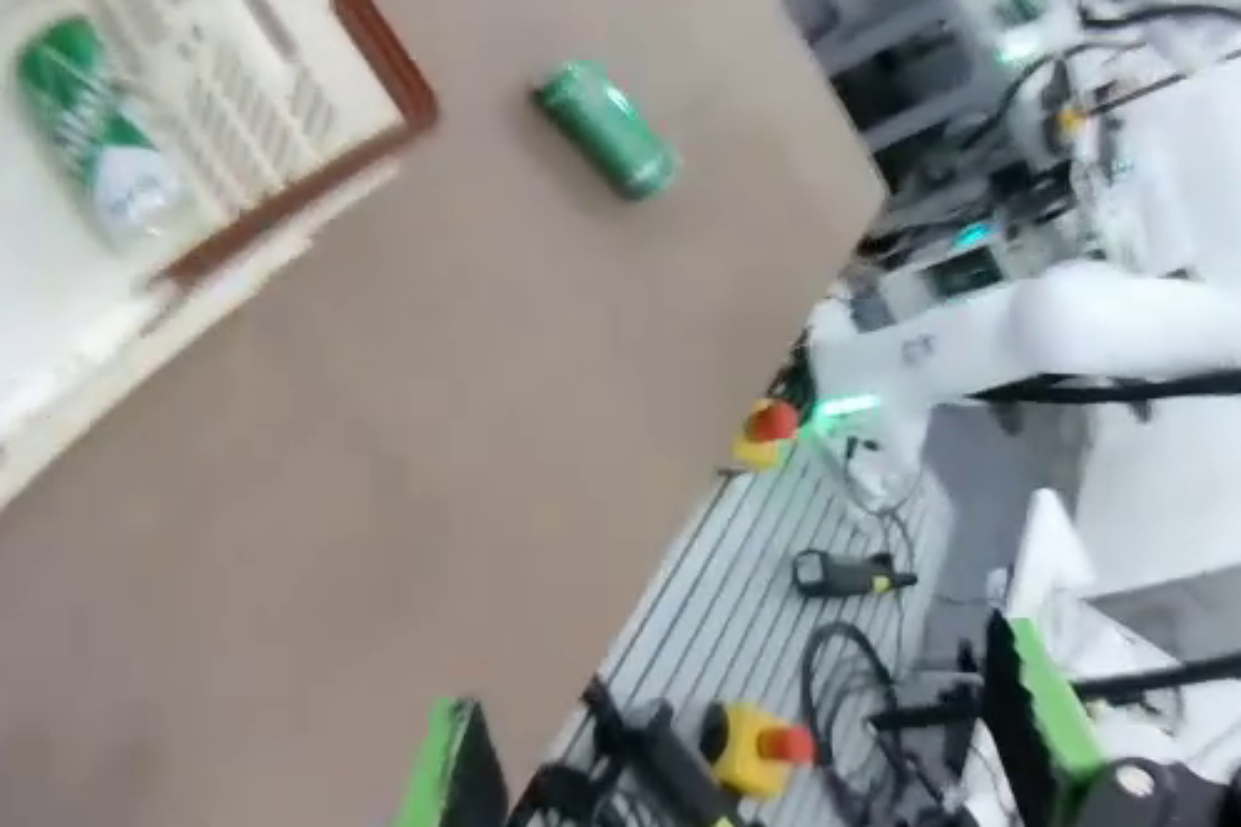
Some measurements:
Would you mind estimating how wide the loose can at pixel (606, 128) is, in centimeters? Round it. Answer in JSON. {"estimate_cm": 6}
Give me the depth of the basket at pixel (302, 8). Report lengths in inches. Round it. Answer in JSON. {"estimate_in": 13}
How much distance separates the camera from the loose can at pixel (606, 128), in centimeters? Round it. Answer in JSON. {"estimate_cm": 69}
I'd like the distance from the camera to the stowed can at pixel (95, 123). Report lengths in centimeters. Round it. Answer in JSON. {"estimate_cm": 37}
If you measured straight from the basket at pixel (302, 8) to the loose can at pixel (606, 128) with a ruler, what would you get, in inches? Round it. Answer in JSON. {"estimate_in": 15}
